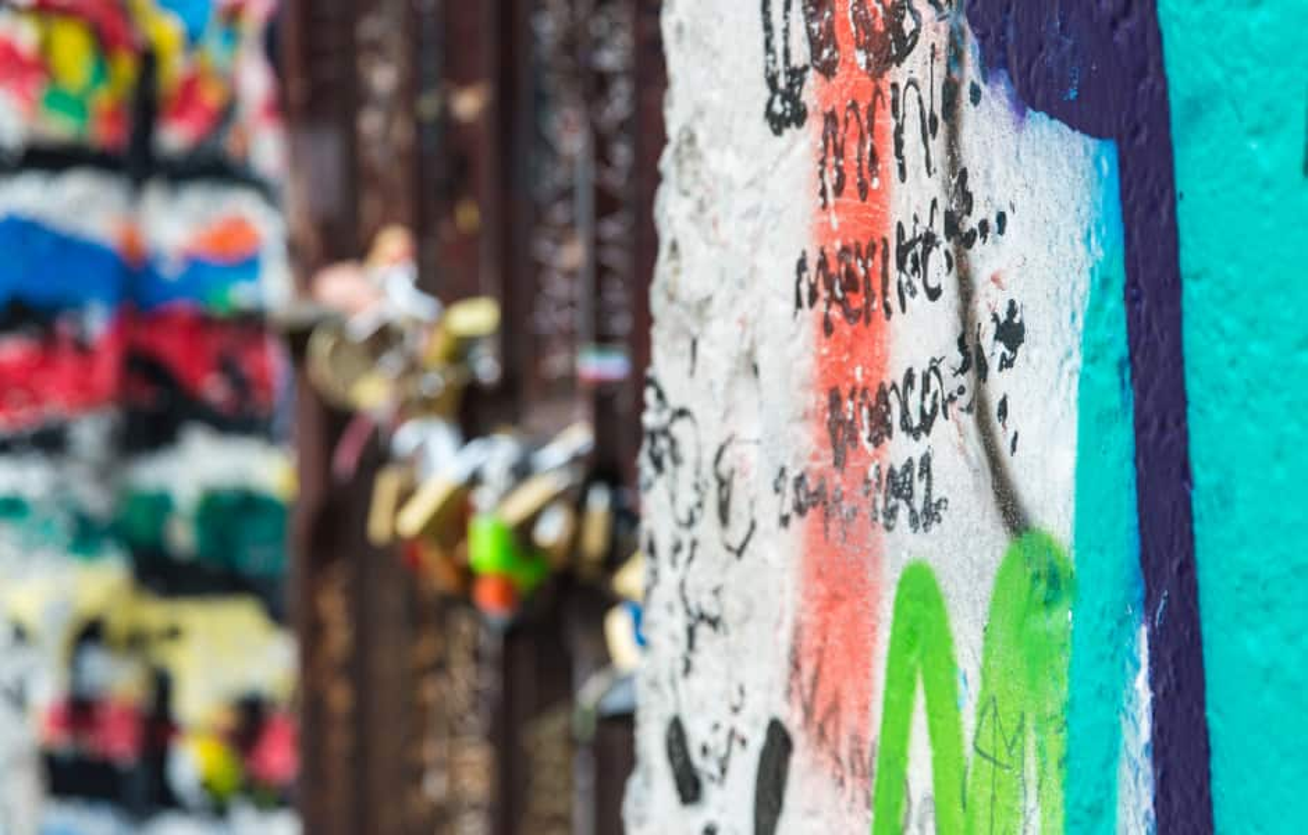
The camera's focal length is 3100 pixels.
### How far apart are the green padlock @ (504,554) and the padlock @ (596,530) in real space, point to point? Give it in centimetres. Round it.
~5 cm.

